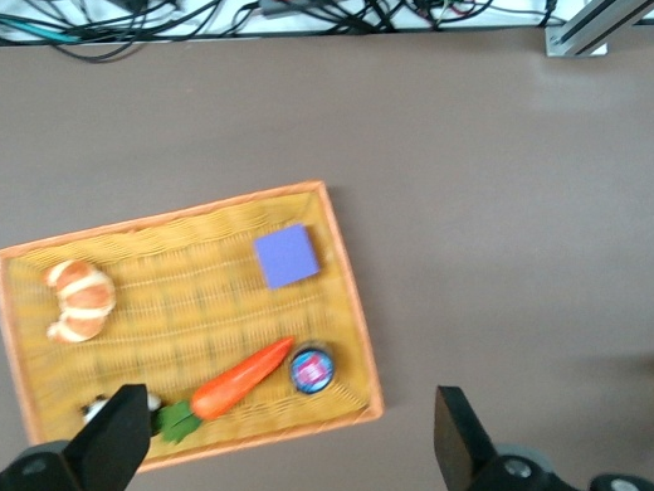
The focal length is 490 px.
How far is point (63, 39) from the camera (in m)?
0.632
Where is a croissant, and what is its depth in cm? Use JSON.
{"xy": [84, 288], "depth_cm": 57.5}
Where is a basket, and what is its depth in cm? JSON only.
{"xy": [196, 310], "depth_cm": 61.7}
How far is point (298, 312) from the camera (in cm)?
61.8
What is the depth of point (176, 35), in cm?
63.7
